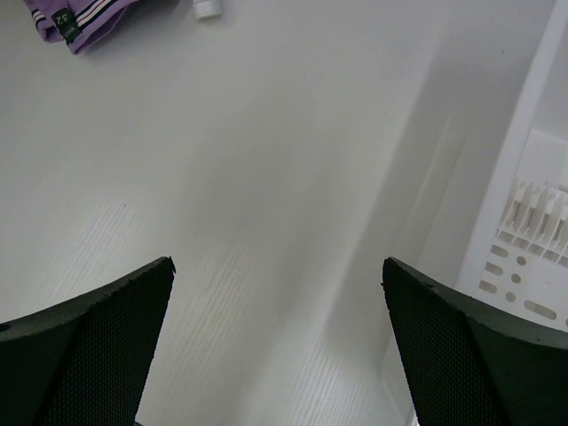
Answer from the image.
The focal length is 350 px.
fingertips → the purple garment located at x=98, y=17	37.0 cm
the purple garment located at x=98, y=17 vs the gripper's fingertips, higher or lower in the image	higher
